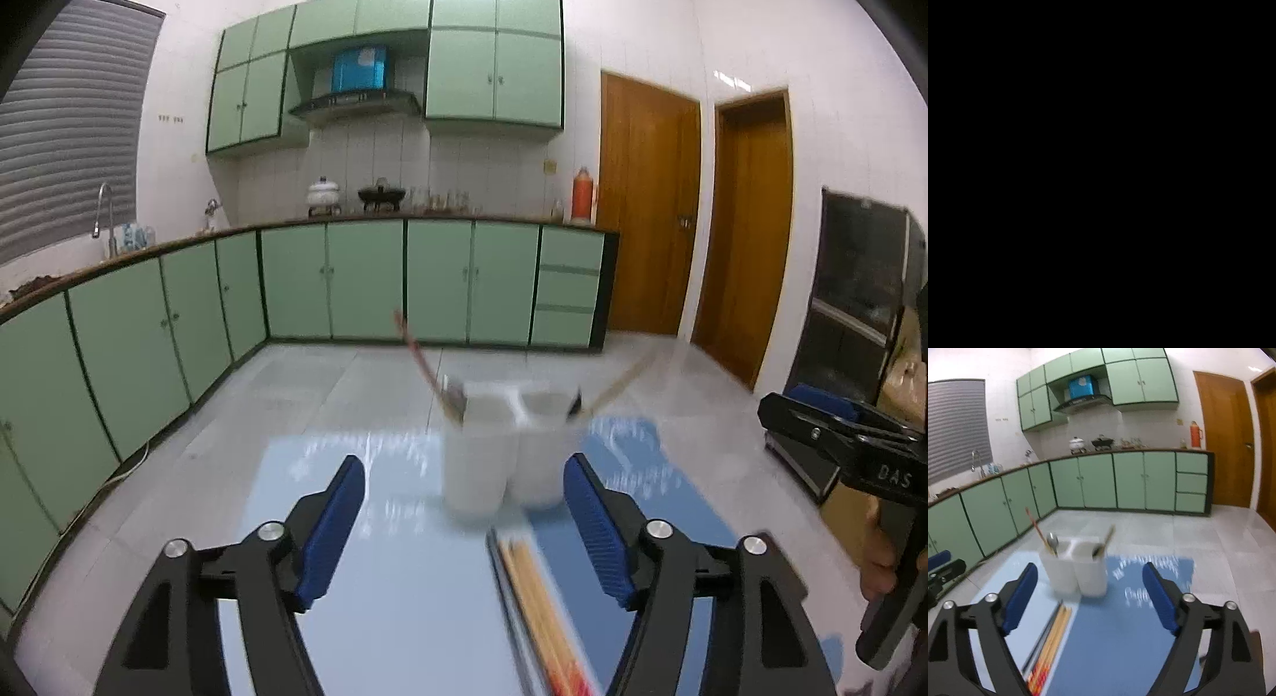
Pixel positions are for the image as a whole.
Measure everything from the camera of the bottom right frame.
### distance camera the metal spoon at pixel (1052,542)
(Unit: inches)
The depth is 15.1 in.

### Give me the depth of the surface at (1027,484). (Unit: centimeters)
I'd estimate 182.8 cm.

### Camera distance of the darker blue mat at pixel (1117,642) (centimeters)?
Depth: 25.1 cm.

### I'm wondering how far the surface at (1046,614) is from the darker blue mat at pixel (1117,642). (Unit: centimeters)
Around 17.6 cm, point to point.

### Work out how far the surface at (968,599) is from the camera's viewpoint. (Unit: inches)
Somewhere near 34.5 in.

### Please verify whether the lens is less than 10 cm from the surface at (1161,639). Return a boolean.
False

